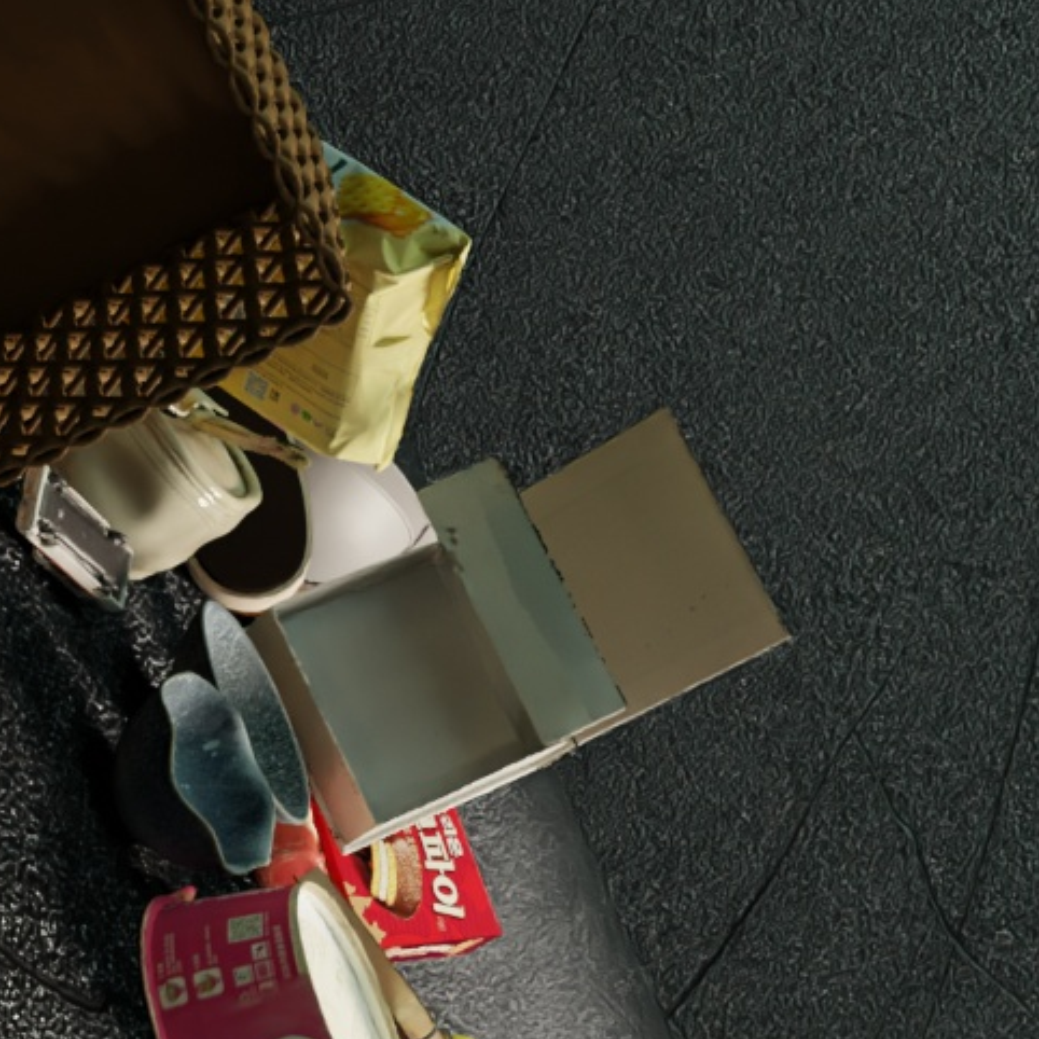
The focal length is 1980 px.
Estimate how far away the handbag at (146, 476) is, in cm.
120.9
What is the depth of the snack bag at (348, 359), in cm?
112.5
